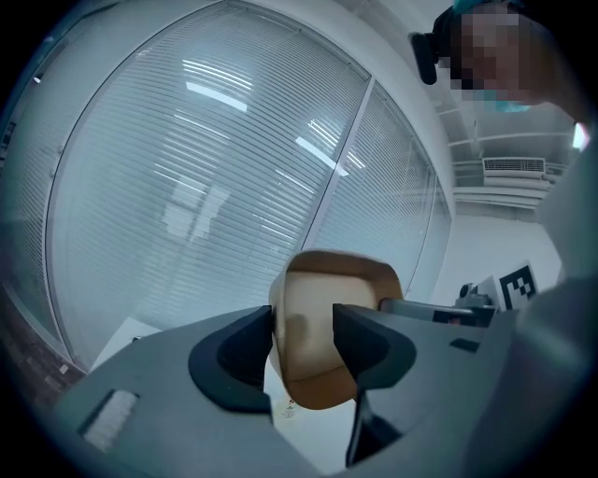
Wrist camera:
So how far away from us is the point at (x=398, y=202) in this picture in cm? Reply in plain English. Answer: I'd estimate 74.2cm.
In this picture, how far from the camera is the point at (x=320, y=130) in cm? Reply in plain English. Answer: Depth: 47.7cm.
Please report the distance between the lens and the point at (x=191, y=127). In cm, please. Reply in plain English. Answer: I'd say 29.6cm.
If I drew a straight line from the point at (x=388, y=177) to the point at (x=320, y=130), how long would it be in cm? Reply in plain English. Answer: My estimate is 46.7cm.
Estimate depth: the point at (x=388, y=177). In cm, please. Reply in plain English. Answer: Roughly 67.6cm from the viewpoint.
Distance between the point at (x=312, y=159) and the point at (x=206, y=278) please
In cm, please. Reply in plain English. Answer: roughly 55.5cm
